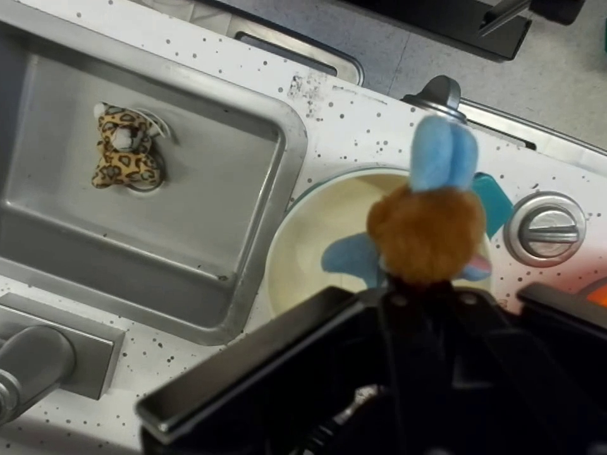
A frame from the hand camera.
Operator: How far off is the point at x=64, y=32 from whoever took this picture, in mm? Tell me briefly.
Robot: Roughly 311 millimeters.
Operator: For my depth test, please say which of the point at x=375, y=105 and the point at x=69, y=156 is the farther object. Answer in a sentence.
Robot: The point at x=69, y=156 is more distant.
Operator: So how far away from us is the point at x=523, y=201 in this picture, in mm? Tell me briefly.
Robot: Approximately 309 millimeters.
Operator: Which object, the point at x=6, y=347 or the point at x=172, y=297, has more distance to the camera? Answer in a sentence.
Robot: The point at x=172, y=297 is the farther one.
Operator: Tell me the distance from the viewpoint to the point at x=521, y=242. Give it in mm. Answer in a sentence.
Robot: I'd estimate 311 millimeters.
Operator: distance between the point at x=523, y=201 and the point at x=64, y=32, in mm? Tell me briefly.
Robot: Straight line: 324 millimeters.
